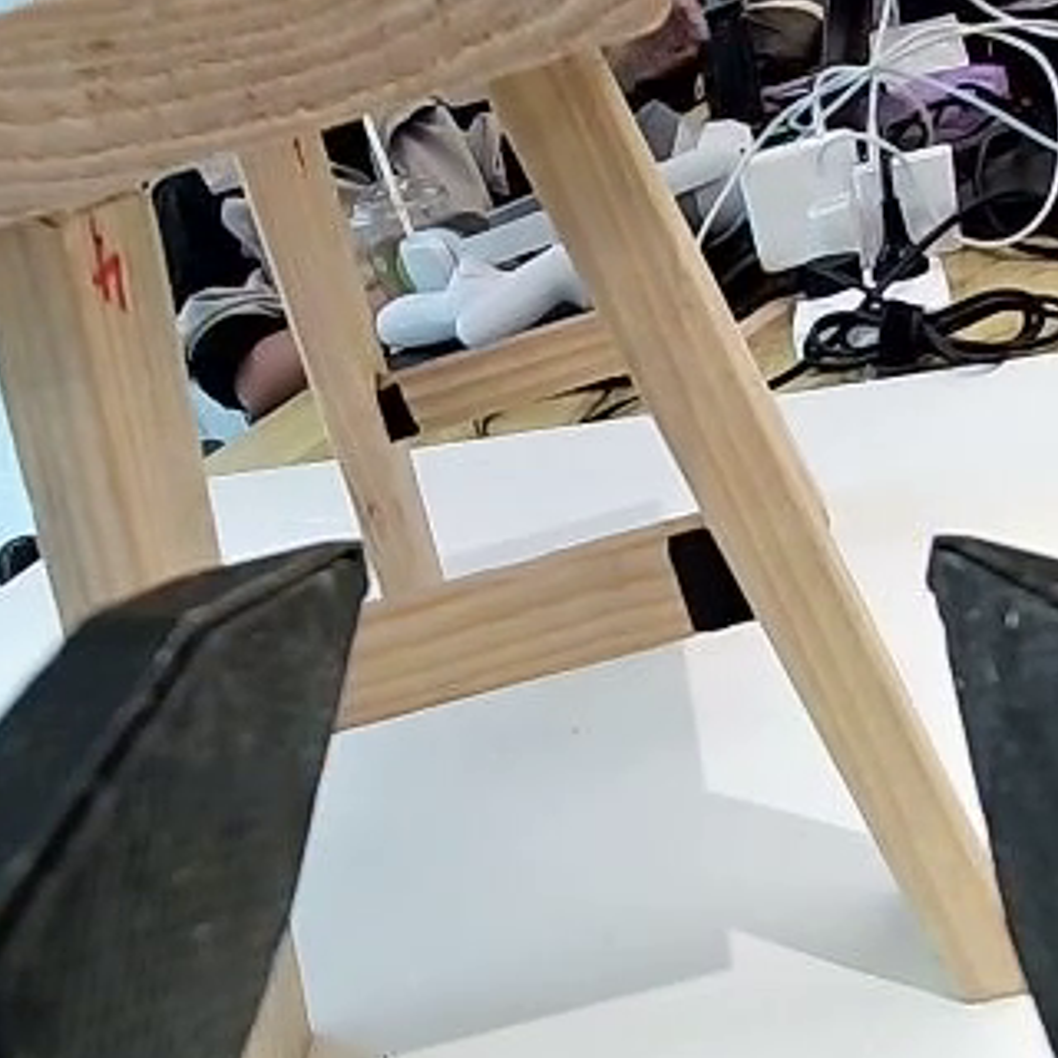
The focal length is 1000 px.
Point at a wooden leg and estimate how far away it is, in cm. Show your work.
Position in the image: (563, 114)
Edges: (725, 552), (811, 509)
Span in the image = √((811 - 725)² + (552 - 509)²) = 96 px
Real span ≈ 1.8 cm
Distance from the camera = focal length · real span / span in the image = 1000 · 1.8 / 96 = 18.8 cm
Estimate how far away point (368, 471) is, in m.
0.35
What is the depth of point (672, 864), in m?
0.27
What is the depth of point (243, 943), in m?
0.08
